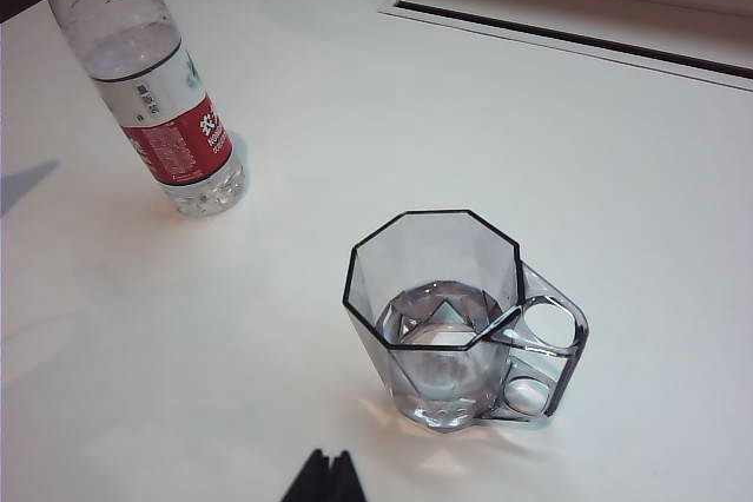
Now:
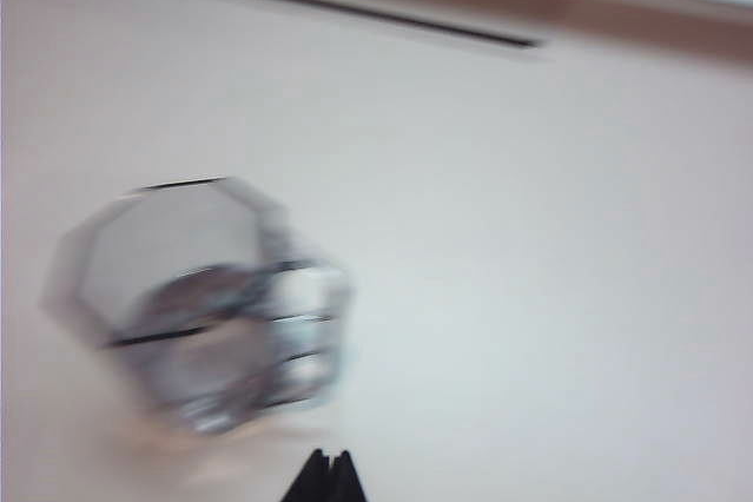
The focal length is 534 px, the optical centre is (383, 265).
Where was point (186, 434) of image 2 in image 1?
[417, 425]
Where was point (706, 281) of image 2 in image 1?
out of view
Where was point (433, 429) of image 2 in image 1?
[653, 479]
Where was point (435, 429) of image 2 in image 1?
[656, 479]
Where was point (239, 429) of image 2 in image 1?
[463, 432]
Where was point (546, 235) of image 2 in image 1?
out of view
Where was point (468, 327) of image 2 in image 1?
[702, 382]
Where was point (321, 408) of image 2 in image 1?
[539, 431]
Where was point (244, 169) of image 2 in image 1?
[479, 189]
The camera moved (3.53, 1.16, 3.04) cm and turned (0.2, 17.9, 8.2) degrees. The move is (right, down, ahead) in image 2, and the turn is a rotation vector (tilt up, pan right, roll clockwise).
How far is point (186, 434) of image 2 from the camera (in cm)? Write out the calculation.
In image 1: (417, 425)
Lens distortion: small
Without the rotation = (417, 425) rotated by (-0.2, -17.9, -8.2) degrees = (272, 436)
Shift in x = 272 - 186 = 86 px
Pixels from centre = 272 - 383 = -111 px
Depth = (focal length · move right - pixels from centre · move ahead) / shift = (534 · 3.53 - (-111) · 3.04) / 86 = (1885.02 - (-337.44)) / 86 = 2222.46 / 86 = 25.8 cm
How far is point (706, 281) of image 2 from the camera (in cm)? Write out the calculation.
In image 1: out of view, so can't triangulate
Depth ≈ 32.8 cm
